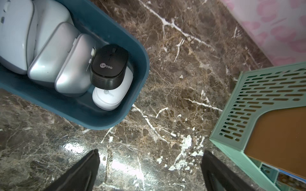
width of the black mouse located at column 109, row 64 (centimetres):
6.2
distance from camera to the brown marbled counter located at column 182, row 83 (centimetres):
30.2
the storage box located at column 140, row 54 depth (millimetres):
216
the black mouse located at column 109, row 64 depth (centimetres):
19.4
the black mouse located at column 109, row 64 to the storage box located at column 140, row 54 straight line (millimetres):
64
